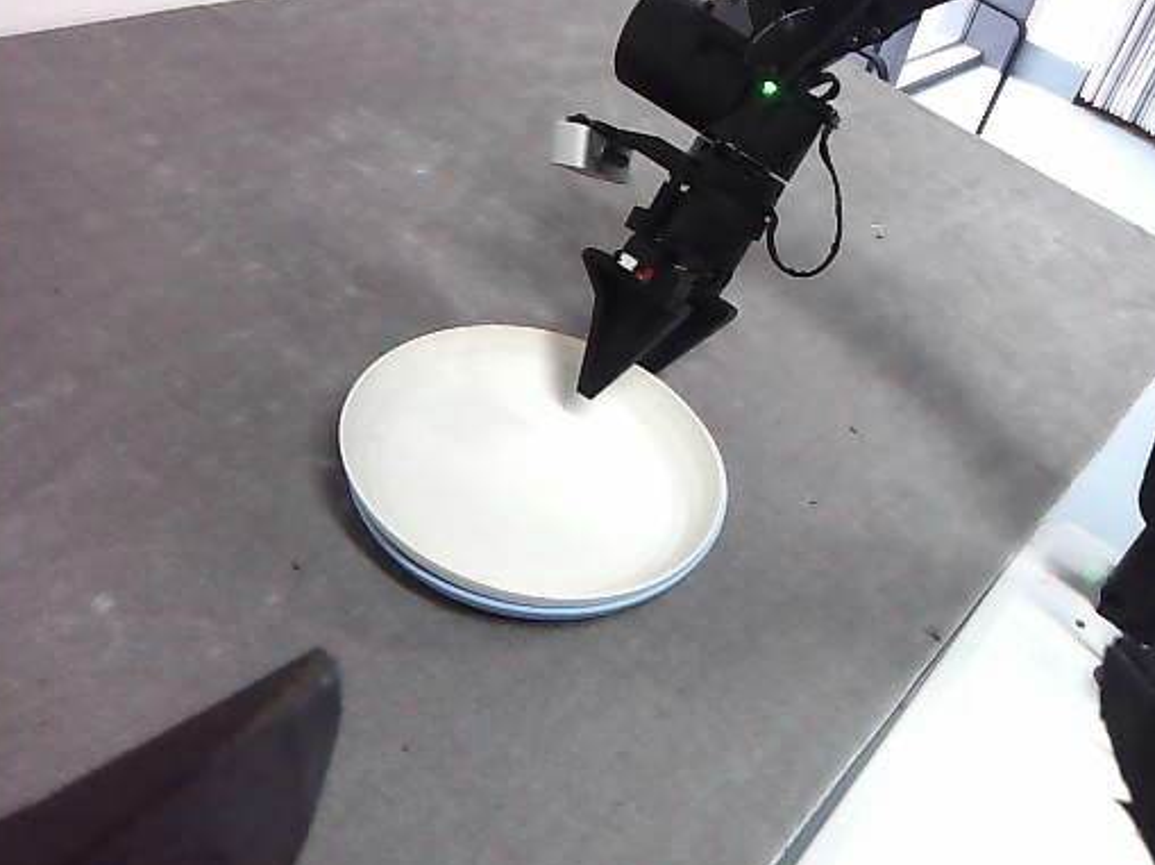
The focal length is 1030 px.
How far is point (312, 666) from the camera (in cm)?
11.9
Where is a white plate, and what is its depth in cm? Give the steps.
Position in the image: (534, 493)
Opposite edges: (346, 469), (722, 469)
Size in pixels = 722 - 346 = 376 px
Real size: about 19.6 cm
Depth = focal length * real size / size in pixels = 1030 * 19.6 / 376 = 53.7 cm
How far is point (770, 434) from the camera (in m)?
0.65
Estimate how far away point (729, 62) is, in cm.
50.4
